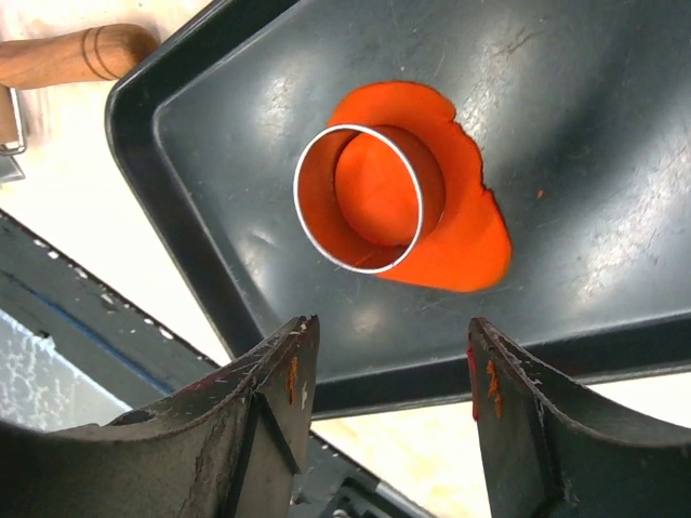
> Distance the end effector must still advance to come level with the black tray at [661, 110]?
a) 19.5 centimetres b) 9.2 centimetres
b) 9.2 centimetres
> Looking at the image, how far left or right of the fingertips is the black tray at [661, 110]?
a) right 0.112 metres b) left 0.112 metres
a) right 0.112 metres
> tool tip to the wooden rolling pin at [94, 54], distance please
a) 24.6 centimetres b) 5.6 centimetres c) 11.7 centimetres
a) 24.6 centimetres
